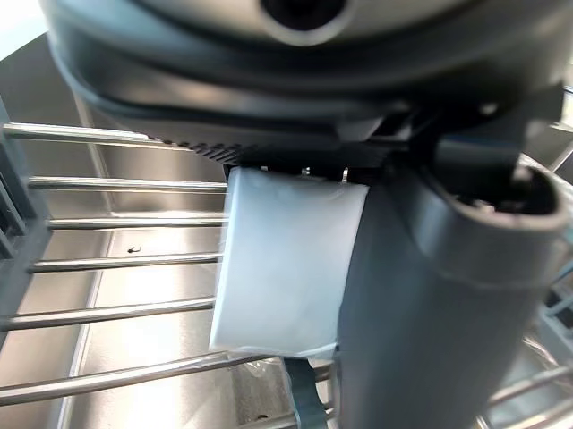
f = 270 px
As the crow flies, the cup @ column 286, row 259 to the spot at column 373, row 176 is 3.2 centimetres.
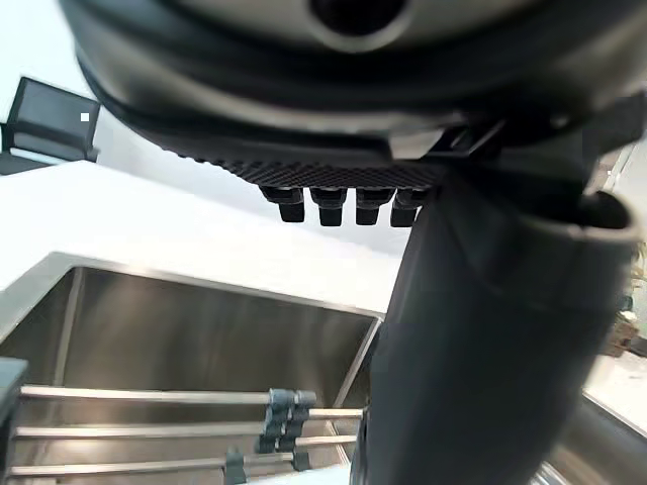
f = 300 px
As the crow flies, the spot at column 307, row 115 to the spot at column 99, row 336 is 36.7 centimetres.
